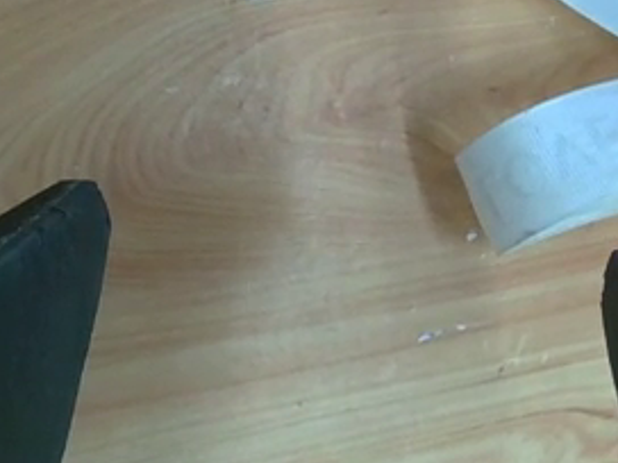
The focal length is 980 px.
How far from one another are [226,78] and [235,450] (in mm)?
79

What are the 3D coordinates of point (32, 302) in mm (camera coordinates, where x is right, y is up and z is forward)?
(-35, -9, 126)

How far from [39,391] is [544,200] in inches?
4.63

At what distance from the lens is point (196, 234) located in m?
0.20

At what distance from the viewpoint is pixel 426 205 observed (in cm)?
22.3

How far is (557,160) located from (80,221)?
10.5 cm

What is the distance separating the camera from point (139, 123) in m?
0.20

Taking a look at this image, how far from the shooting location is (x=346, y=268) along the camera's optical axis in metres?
0.22

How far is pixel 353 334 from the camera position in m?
0.22

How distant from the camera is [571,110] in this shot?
207 millimetres

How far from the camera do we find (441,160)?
0.734ft

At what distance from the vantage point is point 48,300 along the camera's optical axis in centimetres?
13.2

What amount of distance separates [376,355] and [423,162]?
45 mm

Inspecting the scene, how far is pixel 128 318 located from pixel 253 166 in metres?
0.04

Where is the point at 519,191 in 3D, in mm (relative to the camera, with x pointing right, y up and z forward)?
(45, 9, 208)

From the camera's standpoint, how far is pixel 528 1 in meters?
0.23

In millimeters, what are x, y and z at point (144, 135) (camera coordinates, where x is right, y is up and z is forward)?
(-33, 20, 198)

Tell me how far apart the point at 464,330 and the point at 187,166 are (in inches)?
3.03
